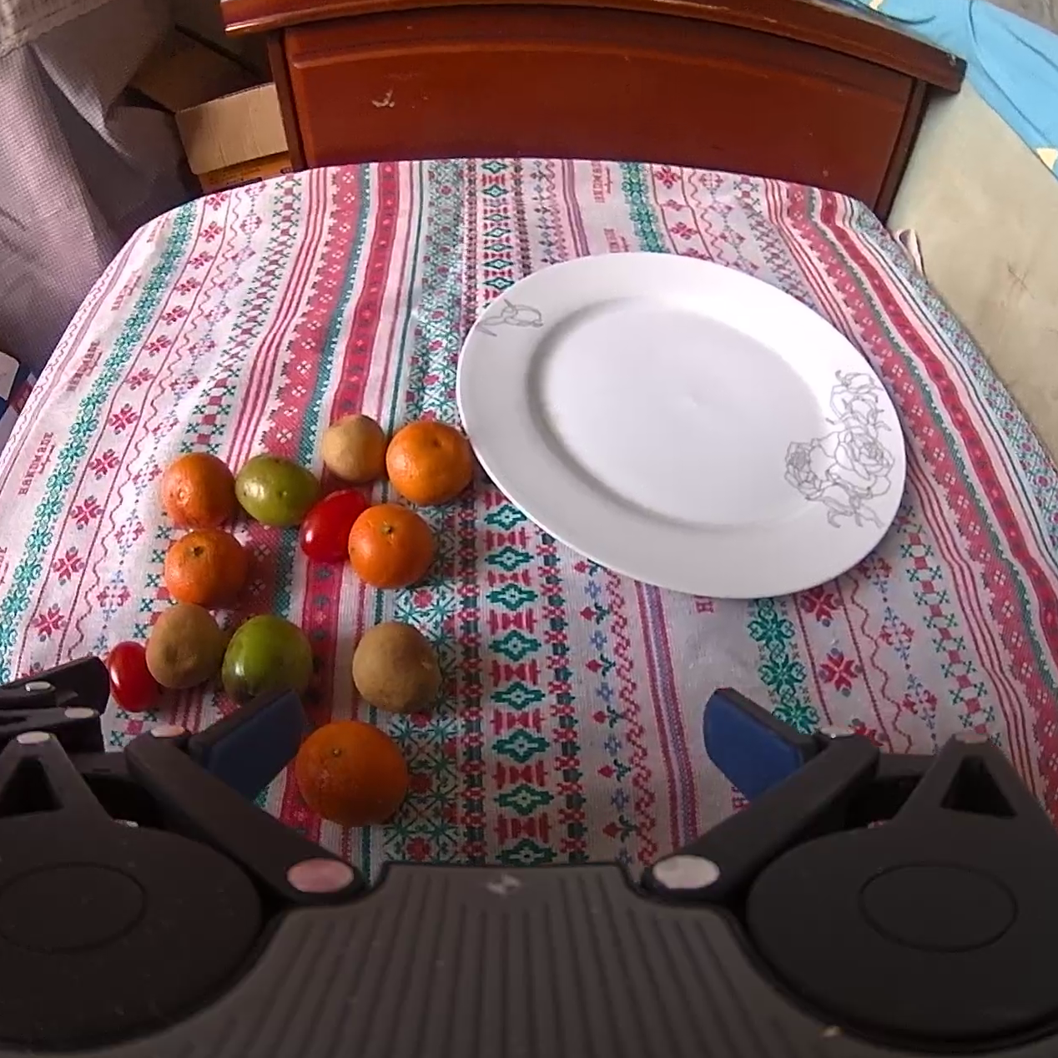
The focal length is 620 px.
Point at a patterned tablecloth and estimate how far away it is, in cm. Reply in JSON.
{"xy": [595, 696], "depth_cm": 20.0}
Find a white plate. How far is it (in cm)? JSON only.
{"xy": [678, 420], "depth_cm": 25.9}
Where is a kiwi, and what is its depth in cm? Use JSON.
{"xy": [396, 667], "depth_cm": 18.4}
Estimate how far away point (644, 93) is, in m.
0.319
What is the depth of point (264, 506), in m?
0.223
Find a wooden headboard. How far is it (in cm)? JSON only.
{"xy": [595, 87], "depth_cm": 31.8}
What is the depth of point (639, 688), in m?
0.201
